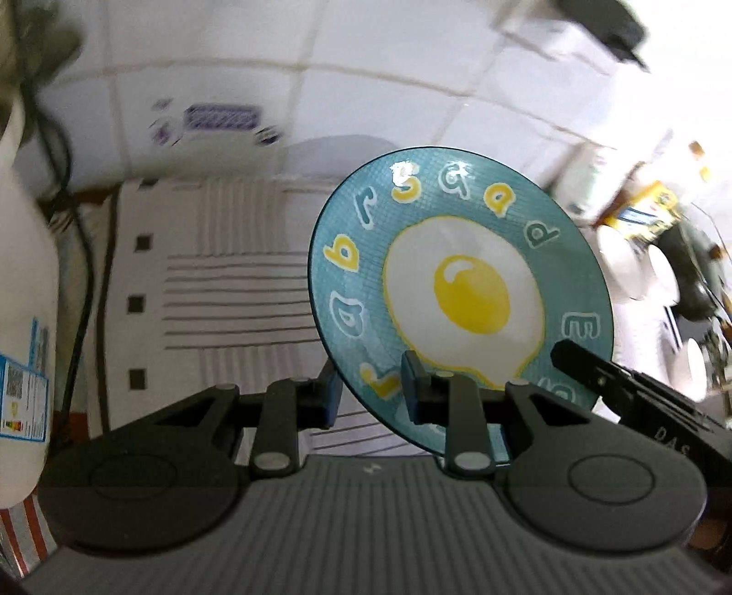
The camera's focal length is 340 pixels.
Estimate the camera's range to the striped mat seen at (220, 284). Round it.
25 cm
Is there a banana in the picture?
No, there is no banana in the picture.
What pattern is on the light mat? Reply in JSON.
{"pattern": "dark stripes and small dark squares"}
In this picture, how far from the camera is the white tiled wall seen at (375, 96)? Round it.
27 cm
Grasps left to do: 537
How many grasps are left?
537 grasps
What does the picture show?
A black gripper is at a round teal plate with a fried egg design, above a light patterned mat near a white tiled wall.
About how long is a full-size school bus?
About 12 metres
